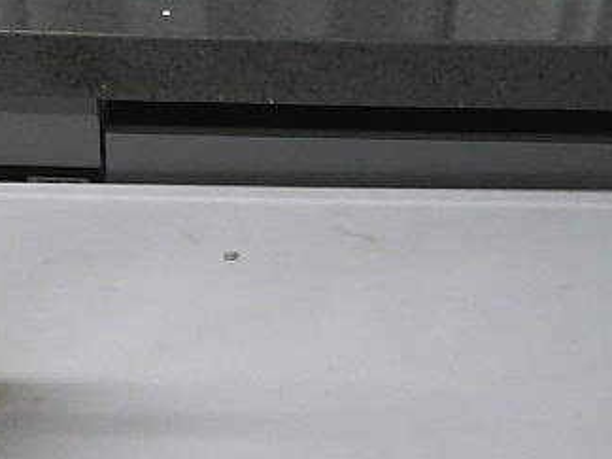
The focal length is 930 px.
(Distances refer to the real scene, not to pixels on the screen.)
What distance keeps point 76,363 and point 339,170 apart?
24.3 centimetres

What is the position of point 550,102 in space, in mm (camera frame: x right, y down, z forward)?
(142, -73, 560)

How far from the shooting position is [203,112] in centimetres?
59.3

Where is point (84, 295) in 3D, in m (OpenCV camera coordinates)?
(-0.112, 0.033, 0.462)

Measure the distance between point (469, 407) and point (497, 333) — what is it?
6.3 centimetres

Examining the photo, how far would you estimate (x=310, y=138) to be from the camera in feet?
1.917

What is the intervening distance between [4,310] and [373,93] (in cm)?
24.6

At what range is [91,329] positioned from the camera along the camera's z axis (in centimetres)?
43.5

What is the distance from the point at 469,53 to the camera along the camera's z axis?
21.50 inches

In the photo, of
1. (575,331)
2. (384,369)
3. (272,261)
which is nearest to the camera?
(384,369)

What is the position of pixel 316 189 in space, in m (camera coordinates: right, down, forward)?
(0.006, -0.025, 0.583)

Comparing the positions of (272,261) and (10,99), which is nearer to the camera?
(272,261)

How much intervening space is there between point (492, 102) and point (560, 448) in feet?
0.805

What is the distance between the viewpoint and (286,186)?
59.8 cm

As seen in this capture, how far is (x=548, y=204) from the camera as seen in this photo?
1.893 feet

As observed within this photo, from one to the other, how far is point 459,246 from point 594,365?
118 mm

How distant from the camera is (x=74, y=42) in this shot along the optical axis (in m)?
0.536

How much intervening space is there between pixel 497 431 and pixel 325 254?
0.527 feet

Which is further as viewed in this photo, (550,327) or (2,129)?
(2,129)

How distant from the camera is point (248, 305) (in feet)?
1.517

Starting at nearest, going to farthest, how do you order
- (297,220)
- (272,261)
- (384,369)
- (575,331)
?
(384,369)
(575,331)
(272,261)
(297,220)

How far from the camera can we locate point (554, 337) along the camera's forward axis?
1.472 feet
